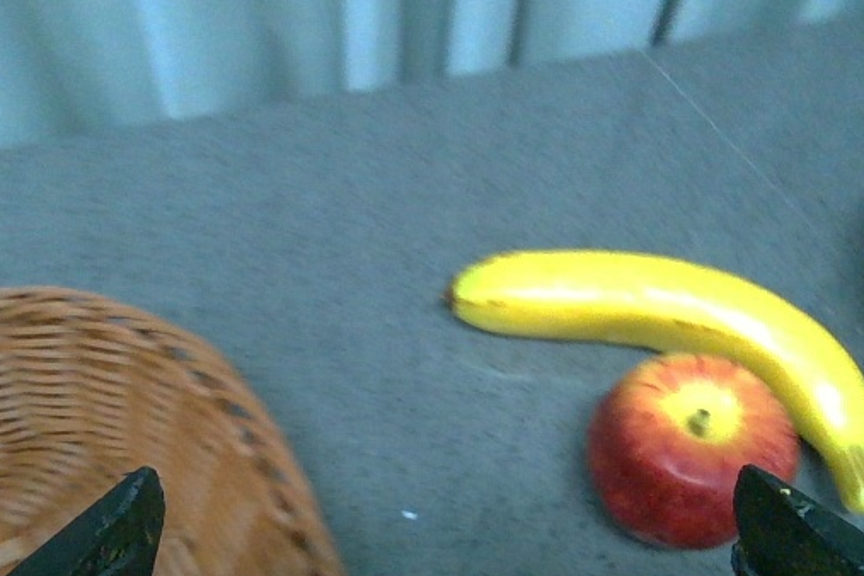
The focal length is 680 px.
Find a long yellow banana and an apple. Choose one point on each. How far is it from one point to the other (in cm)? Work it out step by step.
Long yellow banana: pixel (651, 300), depth: about 30.0 cm
Apple: pixel (677, 428), depth: about 22.8 cm
Difference across the image: about 5.1 cm
Depth difference = 30.0 - 22.8 = 7.2 cm
Total distance = sqrt(difference across the image^2 + depth difference^2) = sqrt(5.1^2 + 7.2^2) = 8.8 cm
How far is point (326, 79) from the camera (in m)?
0.460
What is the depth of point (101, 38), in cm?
40.2
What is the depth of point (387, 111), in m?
0.442
